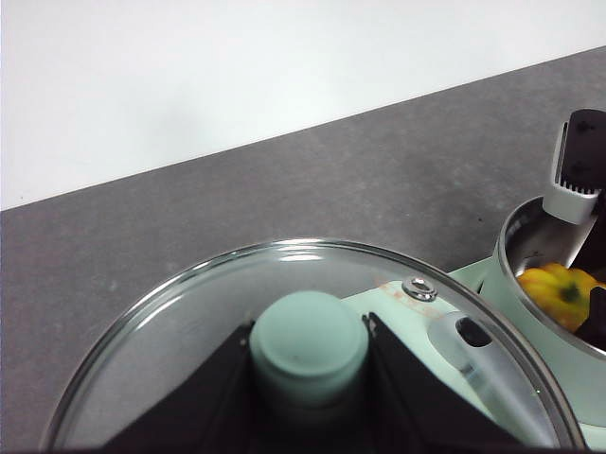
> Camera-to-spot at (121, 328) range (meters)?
~0.156 meters
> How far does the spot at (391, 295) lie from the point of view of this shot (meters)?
~0.173 meters
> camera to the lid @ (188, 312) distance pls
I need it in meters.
~0.164 meters
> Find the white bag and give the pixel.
not in frame
